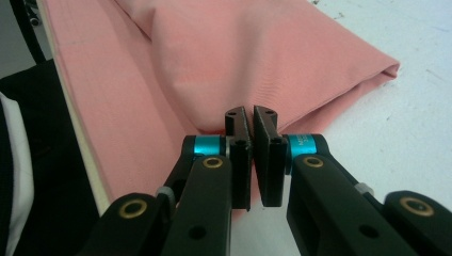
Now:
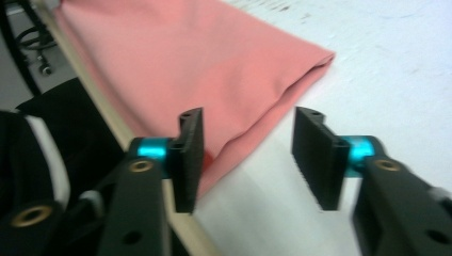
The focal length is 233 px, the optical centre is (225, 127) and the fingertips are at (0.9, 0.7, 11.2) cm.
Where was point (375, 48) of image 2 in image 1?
[426, 73]
